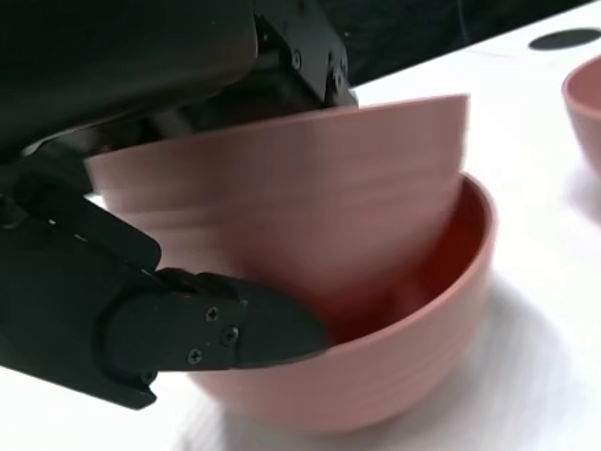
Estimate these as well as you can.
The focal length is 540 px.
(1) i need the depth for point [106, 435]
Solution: It's 206 mm away.
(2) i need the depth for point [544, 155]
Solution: It's 310 mm away.
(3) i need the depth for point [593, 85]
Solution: It's 247 mm away.
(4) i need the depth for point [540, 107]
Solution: It's 371 mm away.
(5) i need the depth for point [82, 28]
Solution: It's 61 mm away.
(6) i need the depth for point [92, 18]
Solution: It's 62 mm away.
